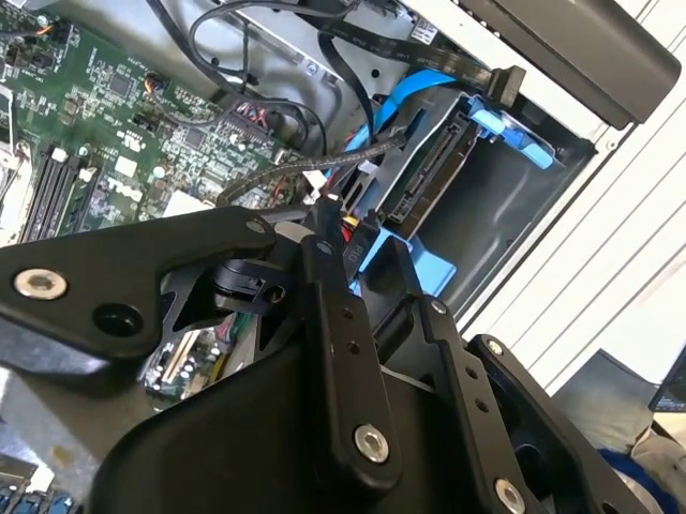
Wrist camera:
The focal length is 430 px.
From the viewpoint, the spot at pixel (595, 205) is farther than the spot at pixel (43, 185) by approximately 81 mm.
distance from the disk at (429, 176) to the spot at pixel (326, 147) is roughly 143 mm
The depth of the disk at (429, 176) is 209 mm.
The spot at pixel (476, 398) has a depth from the camera of 87 mm.
The estimated distance from the spot at pixel (501, 272) to the spot at pixel (595, 205) is 236 mm.
Measured from the camera, the spot at pixel (360, 324) is 92 mm away.
